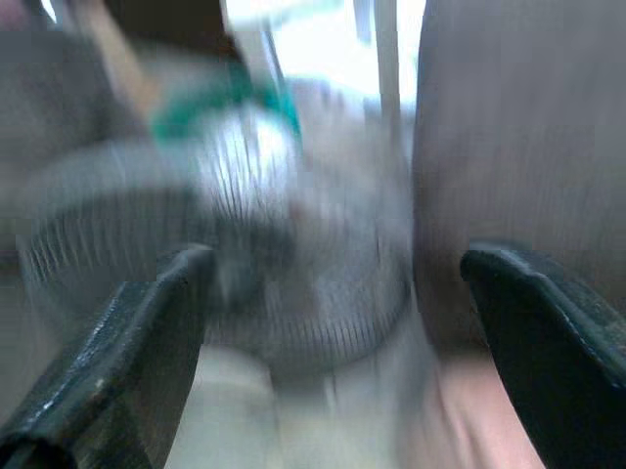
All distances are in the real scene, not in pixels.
Point column 11, row 108 and point column 556, row 230 sit about 455 mm from each other.
Point column 173, row 362 sits 73 mm from the camera.
Between point column 72, row 139 and point column 536, row 423, the distance is 450 mm.
